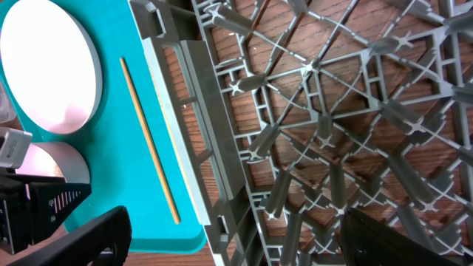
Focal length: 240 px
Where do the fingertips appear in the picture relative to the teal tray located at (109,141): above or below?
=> Below.
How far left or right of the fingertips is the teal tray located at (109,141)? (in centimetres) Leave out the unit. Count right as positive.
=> -19.0
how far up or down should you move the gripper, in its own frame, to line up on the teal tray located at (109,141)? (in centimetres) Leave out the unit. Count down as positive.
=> 9.1
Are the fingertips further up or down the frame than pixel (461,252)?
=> Up.
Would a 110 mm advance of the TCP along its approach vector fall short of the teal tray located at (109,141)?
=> Yes.
